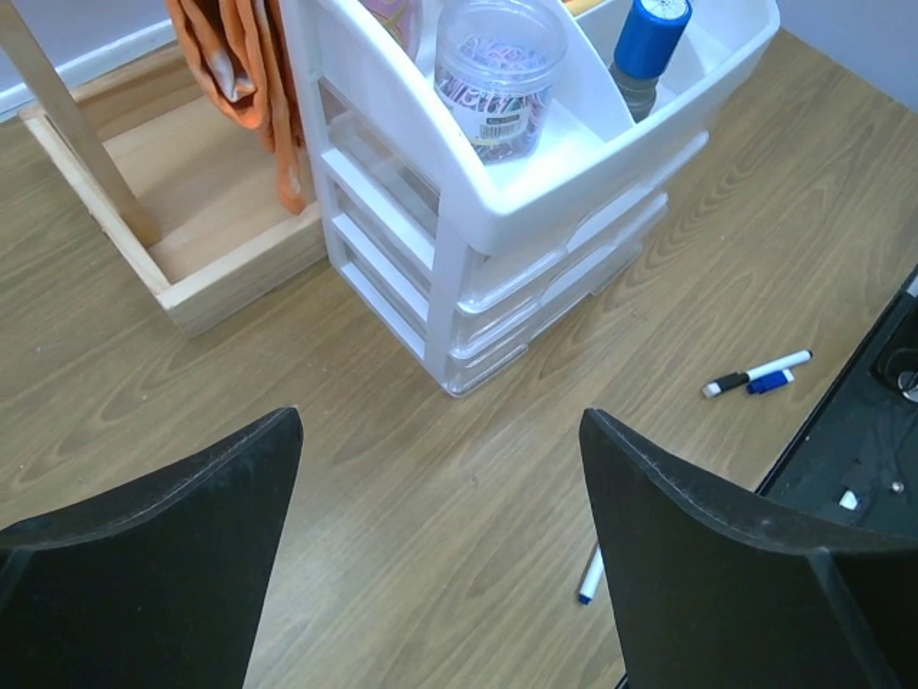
Once the photo is flipped top to bottom, which side of the frame holds the blue cap at [649, 39], right or left?
=> Right.
Which vertical edge of the frame is the closest one to the blue cap at [649, 39], right or left?
=> Right.
